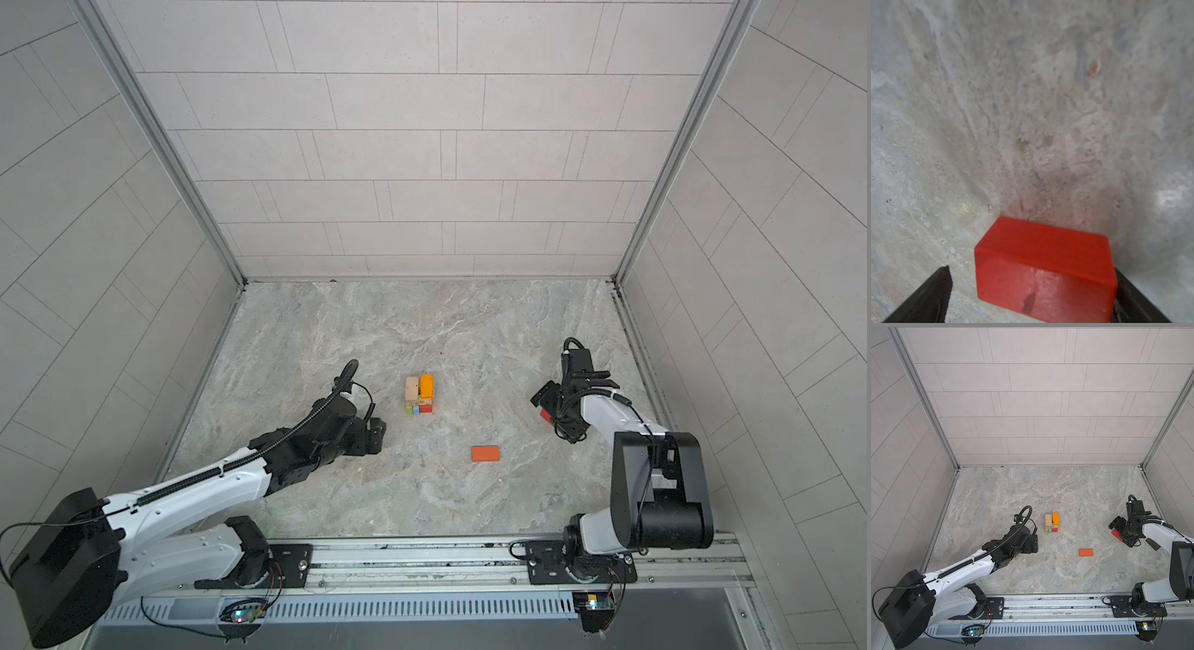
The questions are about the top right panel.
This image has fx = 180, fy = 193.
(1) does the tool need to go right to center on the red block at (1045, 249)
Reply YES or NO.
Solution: YES.
